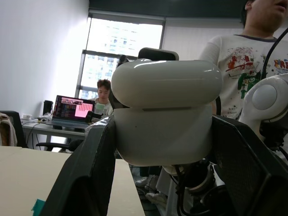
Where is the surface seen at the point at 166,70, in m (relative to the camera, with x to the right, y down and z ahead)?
(0.011, -0.017, 0.080)

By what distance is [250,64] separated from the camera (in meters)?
0.71

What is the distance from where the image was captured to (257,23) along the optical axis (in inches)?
31.93

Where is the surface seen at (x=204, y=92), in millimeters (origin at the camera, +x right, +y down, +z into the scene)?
(29, -8, 81)

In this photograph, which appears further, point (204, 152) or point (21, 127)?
point (21, 127)

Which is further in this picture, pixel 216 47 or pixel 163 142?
pixel 216 47

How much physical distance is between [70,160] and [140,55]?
14.9 centimetres

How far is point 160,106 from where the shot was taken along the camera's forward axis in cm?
8.5

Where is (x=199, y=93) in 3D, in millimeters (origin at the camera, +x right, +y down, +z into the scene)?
(27, -7, 80)

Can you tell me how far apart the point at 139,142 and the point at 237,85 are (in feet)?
2.44

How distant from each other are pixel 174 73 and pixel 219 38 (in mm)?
829

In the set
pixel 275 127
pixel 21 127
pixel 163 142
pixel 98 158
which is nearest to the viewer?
pixel 98 158

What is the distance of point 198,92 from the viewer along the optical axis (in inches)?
3.16

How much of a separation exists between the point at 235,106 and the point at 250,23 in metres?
0.44

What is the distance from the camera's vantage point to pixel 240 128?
7.2cm

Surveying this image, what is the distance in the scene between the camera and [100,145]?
70 mm

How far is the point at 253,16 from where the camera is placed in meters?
0.82

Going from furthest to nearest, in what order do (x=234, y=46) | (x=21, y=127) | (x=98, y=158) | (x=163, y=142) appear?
1. (x=21, y=127)
2. (x=234, y=46)
3. (x=163, y=142)
4. (x=98, y=158)

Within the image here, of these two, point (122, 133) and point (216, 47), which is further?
point (216, 47)

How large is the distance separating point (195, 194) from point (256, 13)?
899 millimetres

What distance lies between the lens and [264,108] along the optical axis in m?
0.25

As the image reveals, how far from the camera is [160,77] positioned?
7.8 cm

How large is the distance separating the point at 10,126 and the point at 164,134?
1.30 meters
